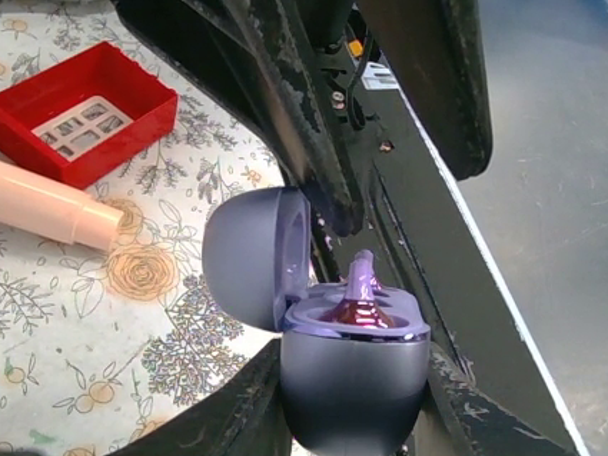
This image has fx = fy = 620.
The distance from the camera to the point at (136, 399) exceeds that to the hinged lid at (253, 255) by 22.1 centimeters.
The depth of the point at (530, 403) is 38.6 centimeters.
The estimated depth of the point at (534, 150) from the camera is 55.0 centimeters.
